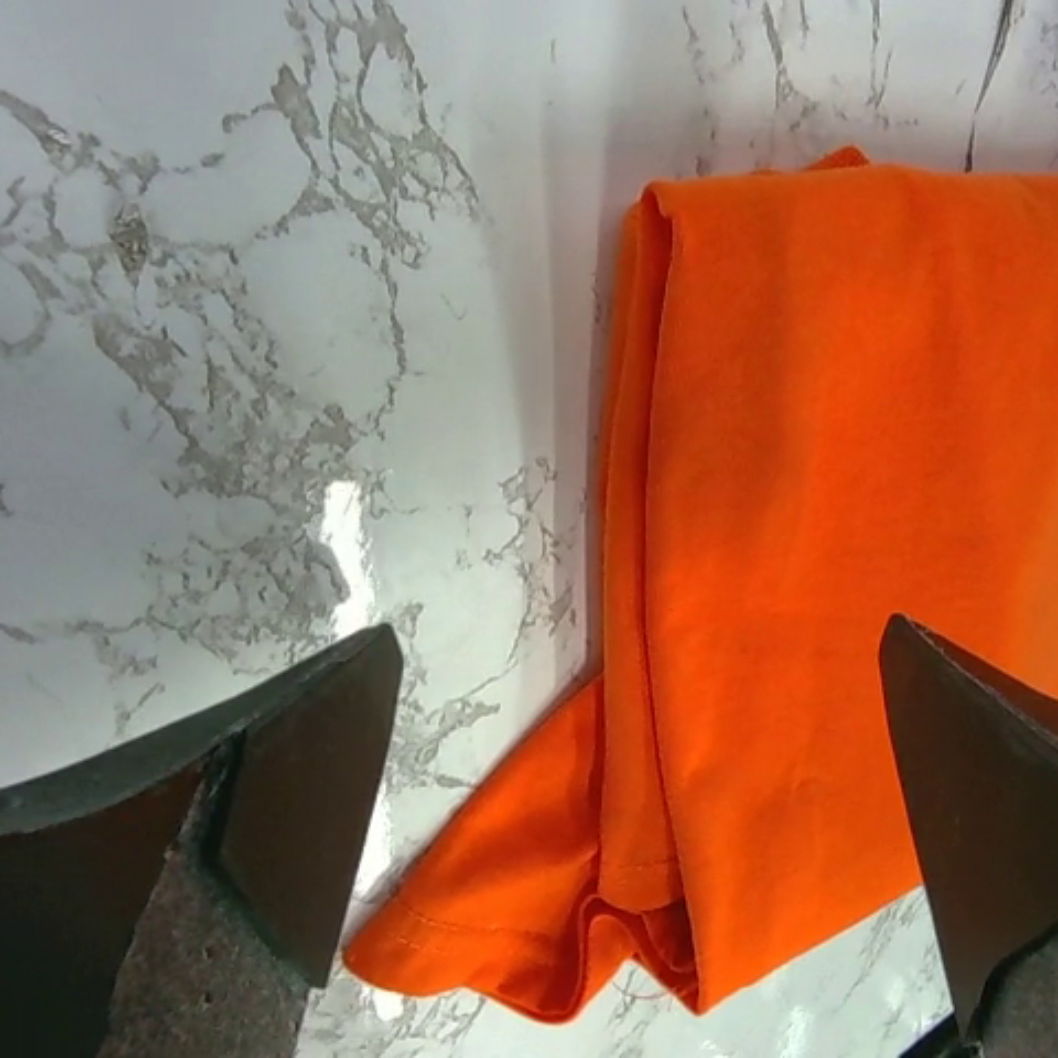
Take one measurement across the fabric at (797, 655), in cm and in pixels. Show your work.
Physical size ≈ 20.4 cm
Edge pixels: (671, 989), (981, 175)
Size in pixels = √((981 − 671)² + (989 − 175)²) = 871 px
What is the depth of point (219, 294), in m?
0.125
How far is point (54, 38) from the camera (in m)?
0.103
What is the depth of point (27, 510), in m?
0.122
